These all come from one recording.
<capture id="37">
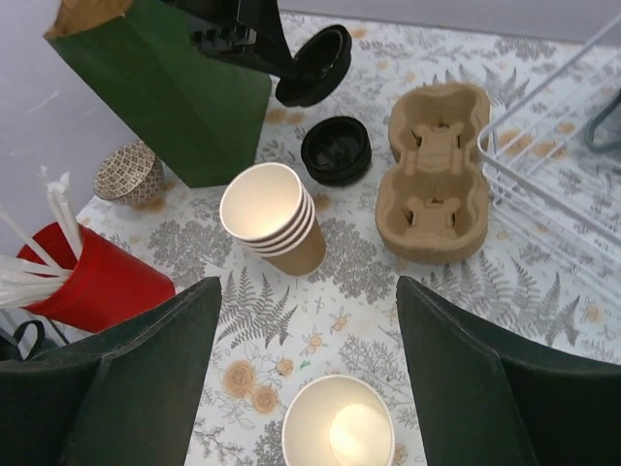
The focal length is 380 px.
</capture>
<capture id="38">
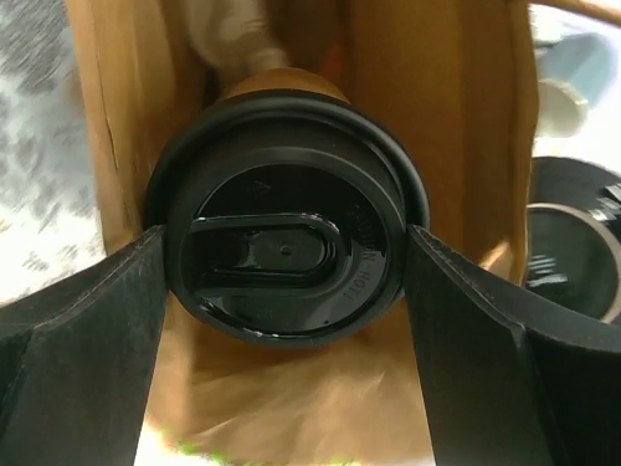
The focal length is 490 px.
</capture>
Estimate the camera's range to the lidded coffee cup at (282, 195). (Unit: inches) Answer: 5.2 inches.
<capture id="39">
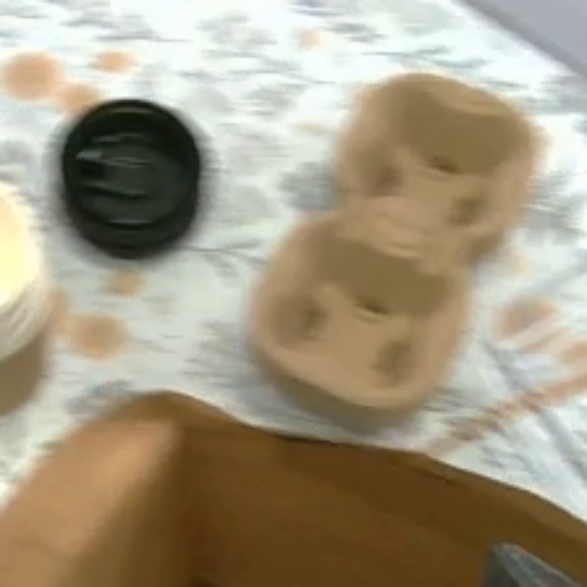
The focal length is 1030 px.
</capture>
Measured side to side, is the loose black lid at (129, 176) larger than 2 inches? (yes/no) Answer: Yes.
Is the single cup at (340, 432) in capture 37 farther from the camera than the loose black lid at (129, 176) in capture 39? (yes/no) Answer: No.
